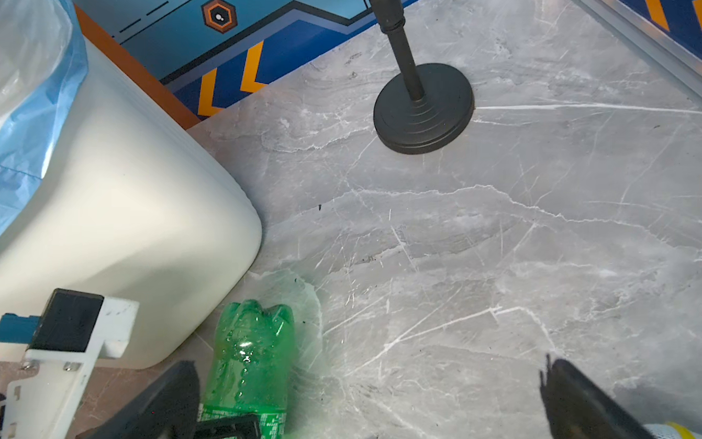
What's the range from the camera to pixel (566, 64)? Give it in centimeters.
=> Around 33.7 centimeters.
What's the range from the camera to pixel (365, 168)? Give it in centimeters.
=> Around 39.1 centimeters.
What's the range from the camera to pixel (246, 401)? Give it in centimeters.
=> Around 28.1 centimeters.
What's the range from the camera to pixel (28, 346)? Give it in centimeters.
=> Around 20.5 centimeters.
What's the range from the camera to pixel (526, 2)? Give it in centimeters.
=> Around 39.1 centimeters.
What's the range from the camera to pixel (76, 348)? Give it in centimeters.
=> Around 21.3 centimeters.
